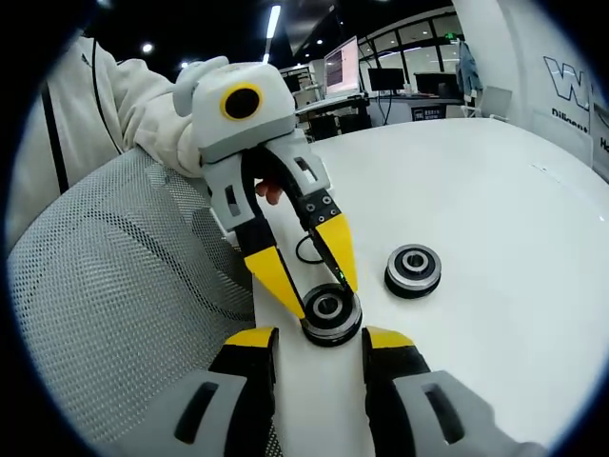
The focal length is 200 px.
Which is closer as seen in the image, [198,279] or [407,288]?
[407,288]

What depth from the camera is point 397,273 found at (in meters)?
0.13

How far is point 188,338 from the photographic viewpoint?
124 millimetres

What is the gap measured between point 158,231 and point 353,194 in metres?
0.23

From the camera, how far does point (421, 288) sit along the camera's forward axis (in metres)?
0.12

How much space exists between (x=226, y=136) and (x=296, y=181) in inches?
2.34

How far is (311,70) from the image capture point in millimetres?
3719

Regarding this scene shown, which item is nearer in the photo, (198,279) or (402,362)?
(402,362)

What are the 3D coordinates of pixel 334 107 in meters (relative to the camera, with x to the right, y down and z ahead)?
(0.073, -0.459, 0.623)

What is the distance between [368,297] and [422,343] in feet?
0.18

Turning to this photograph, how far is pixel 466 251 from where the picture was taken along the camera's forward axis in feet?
0.47

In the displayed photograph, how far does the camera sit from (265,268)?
0.371 ft

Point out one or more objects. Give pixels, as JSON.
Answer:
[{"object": "rubber ring", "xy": [352, 319]}]

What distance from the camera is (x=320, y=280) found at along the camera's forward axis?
16.8cm

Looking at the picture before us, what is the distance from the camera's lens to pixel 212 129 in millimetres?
109

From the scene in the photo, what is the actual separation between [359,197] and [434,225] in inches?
4.17

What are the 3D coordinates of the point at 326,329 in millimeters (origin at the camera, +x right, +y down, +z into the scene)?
(8, 58, 114)

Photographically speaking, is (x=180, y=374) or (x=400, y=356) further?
(x=180, y=374)
